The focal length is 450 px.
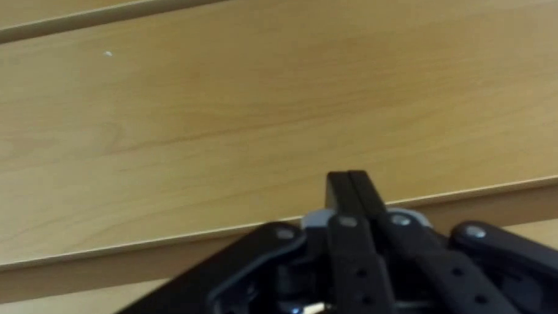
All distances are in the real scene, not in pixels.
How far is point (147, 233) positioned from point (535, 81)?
0.791 ft

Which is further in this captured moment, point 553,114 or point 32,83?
point 32,83

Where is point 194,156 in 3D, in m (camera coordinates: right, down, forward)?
(-0.052, 0.000, 0.271)

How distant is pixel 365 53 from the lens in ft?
0.999

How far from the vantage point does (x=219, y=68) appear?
31.3 cm

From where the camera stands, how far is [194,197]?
0.832 feet

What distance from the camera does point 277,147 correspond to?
0.267 metres

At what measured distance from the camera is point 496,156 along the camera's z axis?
0.807 ft

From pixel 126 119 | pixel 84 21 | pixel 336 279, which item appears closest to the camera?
pixel 336 279

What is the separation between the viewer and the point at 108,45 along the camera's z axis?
344 millimetres

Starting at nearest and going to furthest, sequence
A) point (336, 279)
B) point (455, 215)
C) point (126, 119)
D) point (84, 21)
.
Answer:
point (336, 279)
point (455, 215)
point (126, 119)
point (84, 21)

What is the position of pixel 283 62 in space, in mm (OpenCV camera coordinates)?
(3, -65, 309)

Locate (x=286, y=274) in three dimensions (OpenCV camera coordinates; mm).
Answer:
(2, 31, 119)

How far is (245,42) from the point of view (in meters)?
0.326

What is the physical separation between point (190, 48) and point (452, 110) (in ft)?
0.610

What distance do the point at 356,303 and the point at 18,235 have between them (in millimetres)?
232

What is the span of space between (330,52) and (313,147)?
0.081 m

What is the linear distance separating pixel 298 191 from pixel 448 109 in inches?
4.03

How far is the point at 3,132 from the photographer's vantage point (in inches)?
11.95

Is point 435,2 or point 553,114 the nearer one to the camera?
point 553,114

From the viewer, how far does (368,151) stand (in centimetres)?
25.8

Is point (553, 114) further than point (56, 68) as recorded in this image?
No

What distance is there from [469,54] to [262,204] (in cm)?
16.6
